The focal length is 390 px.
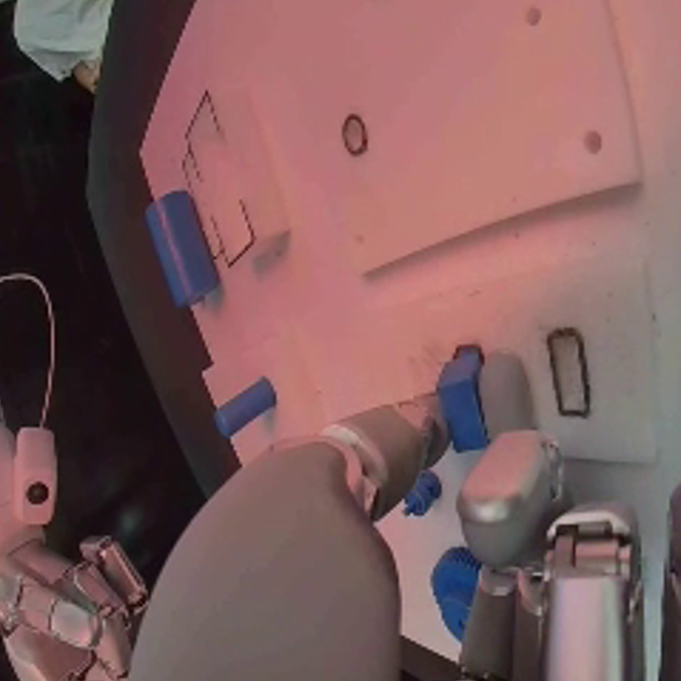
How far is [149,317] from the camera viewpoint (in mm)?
460

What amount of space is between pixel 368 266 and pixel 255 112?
0.094 m

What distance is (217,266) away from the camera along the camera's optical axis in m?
0.264

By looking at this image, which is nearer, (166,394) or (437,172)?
(437,172)

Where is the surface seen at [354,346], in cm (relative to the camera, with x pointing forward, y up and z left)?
(18.5, -0.2, -0.7)

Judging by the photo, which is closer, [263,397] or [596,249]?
[596,249]

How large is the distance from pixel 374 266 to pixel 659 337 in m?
0.103

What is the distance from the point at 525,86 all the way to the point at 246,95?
0.140m

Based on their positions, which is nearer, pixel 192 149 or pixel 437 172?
pixel 437 172

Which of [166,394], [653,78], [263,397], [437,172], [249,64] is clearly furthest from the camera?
[166,394]

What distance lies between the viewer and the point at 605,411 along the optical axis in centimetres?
9.8

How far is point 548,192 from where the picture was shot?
96 mm

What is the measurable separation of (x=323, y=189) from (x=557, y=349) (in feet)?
0.358

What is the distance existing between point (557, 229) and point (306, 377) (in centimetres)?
15.2

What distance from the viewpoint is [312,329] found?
20.7cm

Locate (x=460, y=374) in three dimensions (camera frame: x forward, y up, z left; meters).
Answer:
(0.121, -0.008, -0.038)

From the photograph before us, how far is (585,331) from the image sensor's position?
9.8 centimetres

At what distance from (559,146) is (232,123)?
5.97 inches

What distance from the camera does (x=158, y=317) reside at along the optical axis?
0.430 m

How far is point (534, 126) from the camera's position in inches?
3.72

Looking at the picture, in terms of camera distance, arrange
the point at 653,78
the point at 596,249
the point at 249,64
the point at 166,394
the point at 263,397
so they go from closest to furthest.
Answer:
1. the point at 653,78
2. the point at 596,249
3. the point at 249,64
4. the point at 263,397
5. the point at 166,394

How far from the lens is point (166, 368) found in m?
0.471

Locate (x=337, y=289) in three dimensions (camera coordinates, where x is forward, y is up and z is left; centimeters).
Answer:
(18.3, 1.9, 0.2)
